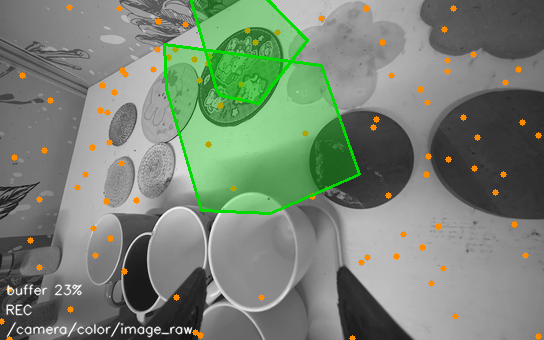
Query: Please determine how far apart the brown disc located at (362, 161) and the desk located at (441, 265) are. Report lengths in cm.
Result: about 11.7 centimeters
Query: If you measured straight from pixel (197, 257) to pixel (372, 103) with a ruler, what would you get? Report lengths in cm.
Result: about 27.8 centimeters
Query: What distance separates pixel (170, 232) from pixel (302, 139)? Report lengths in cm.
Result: about 19.5 centimeters
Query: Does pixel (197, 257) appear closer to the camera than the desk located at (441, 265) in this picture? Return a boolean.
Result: false
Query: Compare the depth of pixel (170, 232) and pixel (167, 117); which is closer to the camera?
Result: pixel (170, 232)
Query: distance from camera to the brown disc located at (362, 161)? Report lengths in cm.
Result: about 22.1 centimeters
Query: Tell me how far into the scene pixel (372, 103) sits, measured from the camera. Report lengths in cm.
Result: about 23.9 centimeters
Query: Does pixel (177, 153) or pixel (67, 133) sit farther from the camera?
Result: pixel (67, 133)
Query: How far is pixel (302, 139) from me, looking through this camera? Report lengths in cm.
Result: about 26.9 centimeters
